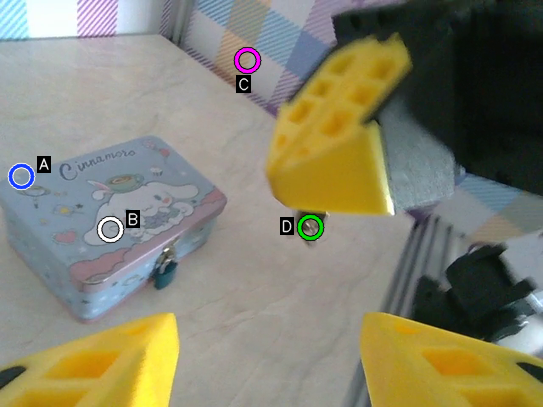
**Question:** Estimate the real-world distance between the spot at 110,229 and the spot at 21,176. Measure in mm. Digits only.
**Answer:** 90

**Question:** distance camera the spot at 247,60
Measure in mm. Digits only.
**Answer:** 776

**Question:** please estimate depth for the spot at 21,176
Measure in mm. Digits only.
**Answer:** 286

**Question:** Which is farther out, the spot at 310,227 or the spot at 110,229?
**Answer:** spot at 110,229

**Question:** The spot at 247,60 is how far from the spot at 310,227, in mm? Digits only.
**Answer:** 732

